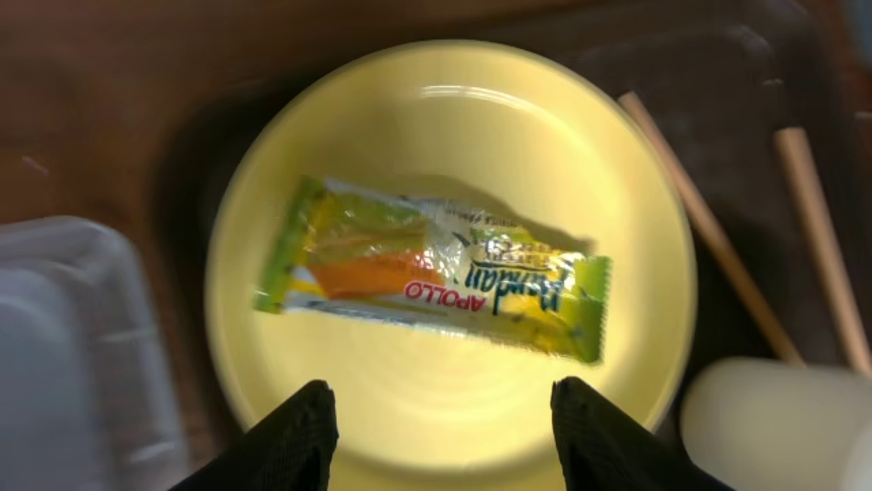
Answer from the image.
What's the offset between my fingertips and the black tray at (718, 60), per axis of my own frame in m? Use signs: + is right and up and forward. +0.127, +0.060, +0.144
